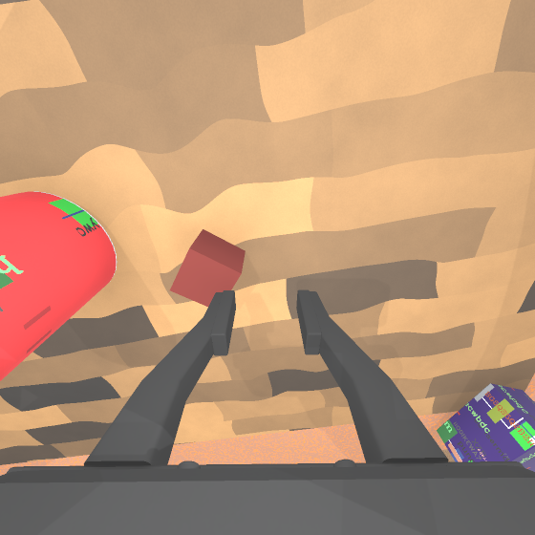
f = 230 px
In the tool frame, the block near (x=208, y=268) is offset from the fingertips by 33 millimetres to the left, 15 millimetres up and 9 millimetres forward.
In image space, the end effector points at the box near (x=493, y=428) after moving down.
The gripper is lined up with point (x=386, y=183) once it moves 75 millimetres to the right and 57 millimetres up.
